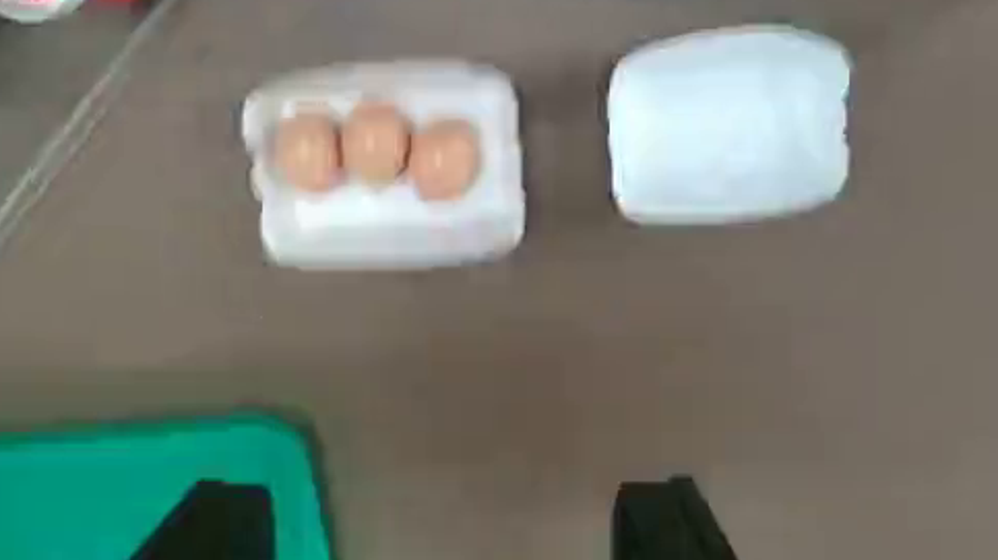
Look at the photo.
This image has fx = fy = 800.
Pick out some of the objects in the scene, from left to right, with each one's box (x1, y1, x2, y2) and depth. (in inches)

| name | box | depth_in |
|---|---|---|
| white egg carton | [240, 60, 525, 271] | 20.9 |
| brown egg | [273, 112, 343, 192] | 19.7 |
| brown egg | [343, 101, 411, 186] | 19.6 |
| brown egg | [407, 120, 481, 200] | 19.7 |
| white egg carton | [607, 25, 851, 225] | 19.5 |

